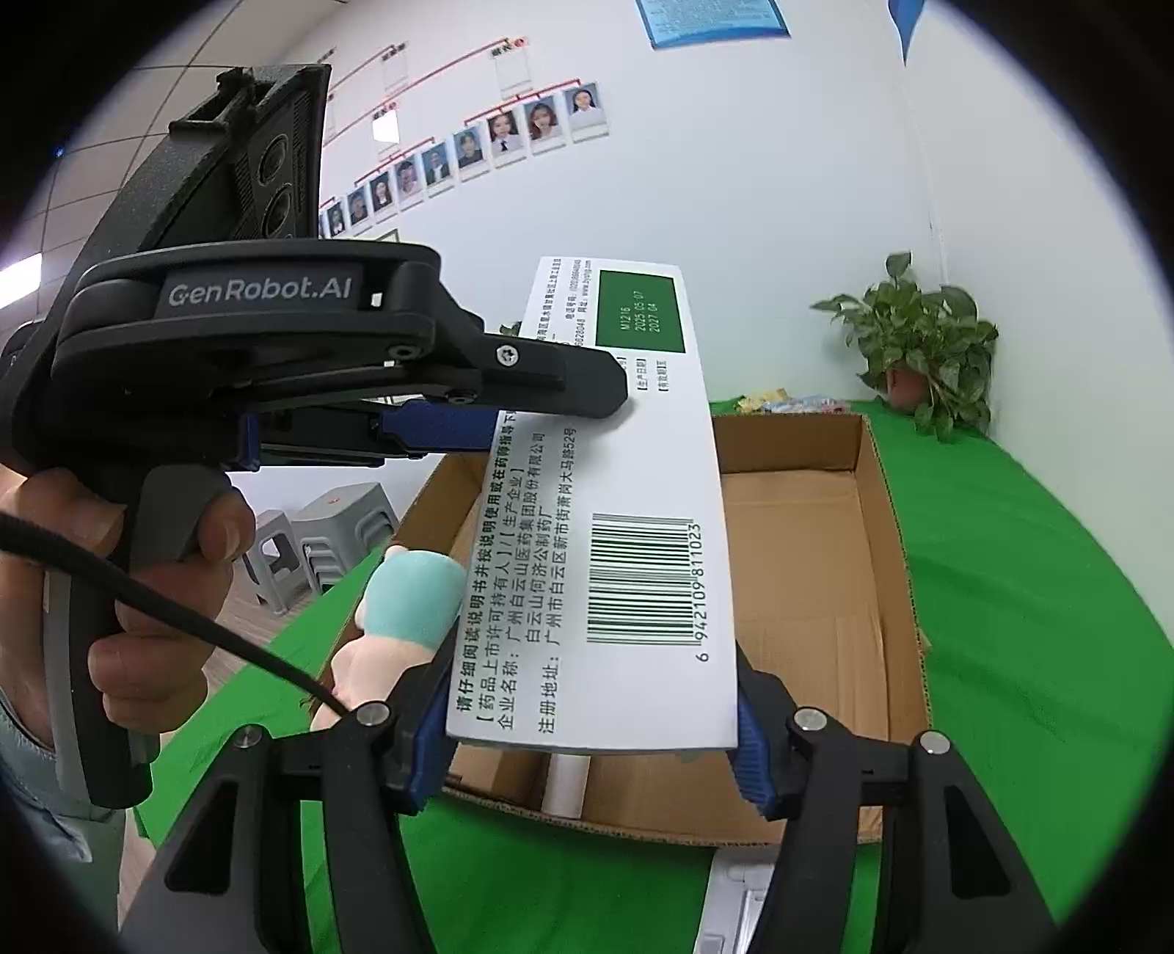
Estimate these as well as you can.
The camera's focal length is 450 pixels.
* **the barcode grip opening:** 1.0 inches
* **Distance (the open cardboard box located at (880,514), the barcode located at (641,585)):** 11.9 inches
* **nearer the camera, the open cardboard box or the barcode:** the barcode
